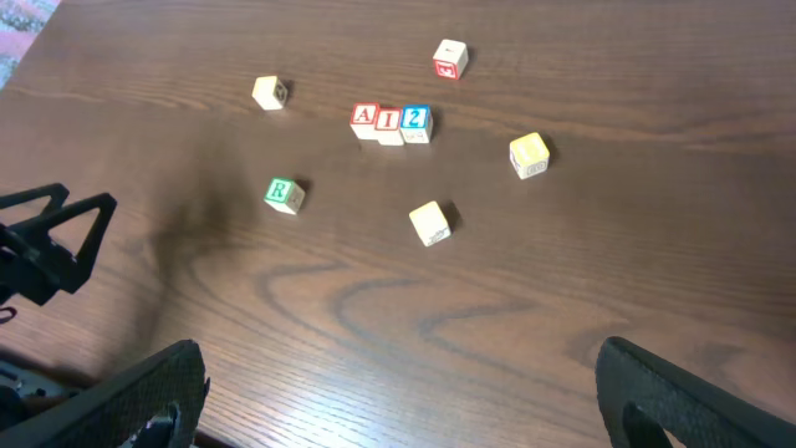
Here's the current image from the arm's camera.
side-to-side offset of the red-and-white block seen at (366, 110) from fingertips
I need it in m. Leave out the unit. Positive means left.

0.035

If I wanted my jaws lined up with the cube seen at (529, 154), how far would I slide sideways, in m? Leave out the unit. Count left as positive.

-0.130

